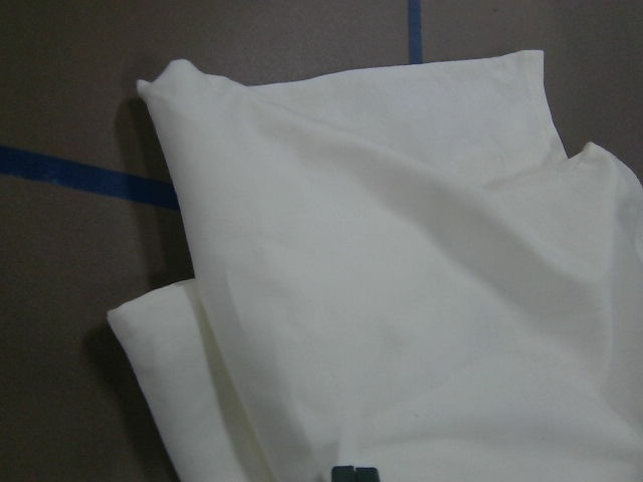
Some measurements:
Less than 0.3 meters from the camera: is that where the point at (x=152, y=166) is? Yep
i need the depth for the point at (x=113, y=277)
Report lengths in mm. Its depth is about 166 millimeters.
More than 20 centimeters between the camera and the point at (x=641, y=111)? Yep
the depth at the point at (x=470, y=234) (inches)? Around 9.7 inches.
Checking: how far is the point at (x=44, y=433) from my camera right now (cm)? It's 14.6 centimeters away.
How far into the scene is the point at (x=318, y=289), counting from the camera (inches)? Its depth is about 7.3 inches.
